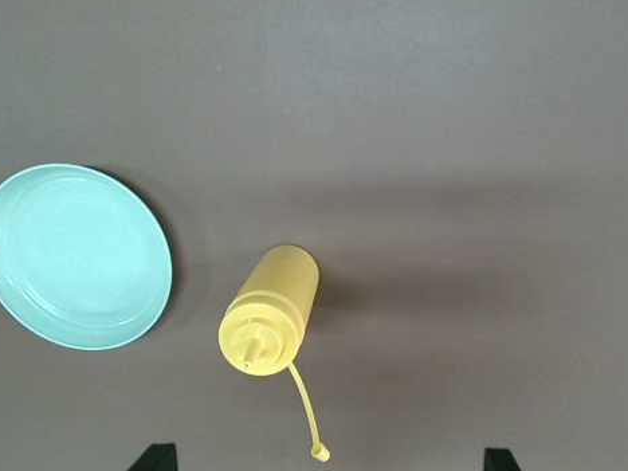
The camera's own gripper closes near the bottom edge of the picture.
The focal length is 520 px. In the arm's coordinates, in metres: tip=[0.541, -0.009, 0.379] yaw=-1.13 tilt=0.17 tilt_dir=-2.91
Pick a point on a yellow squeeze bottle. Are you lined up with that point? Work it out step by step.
Yellow squeeze bottle: pixel (263, 326)
Going straight down, the gripper lands at: (368, 222)
Error right in the picture ≈ -0.073 m
Error up in the picture ≈ -0.044 m
Picture right, in the arm's axes = (cos(yaw), sin(yaw)) = (cos(-1.13), sin(-1.13)) = (0.427, -0.904)
Picture up, in the arm's axes = (-sin(yaw), cos(yaw)) = (0.904, 0.427)
Move = error right × picture right + error up × picture up = -0.073 × (0.427, -0.904) + (-0.044) × (0.904, 0.427) = (-0.071, 0.047) m
Target = tip + move = (0.541, -0.009) + (-0.071, 0.047) = (0.470, 0.038) m
Distance to move = √((-0.071)² + 0.047²) = 0.085 m
Lined up (within 0.02 m)? 0.085 ≥ 0.02, so no
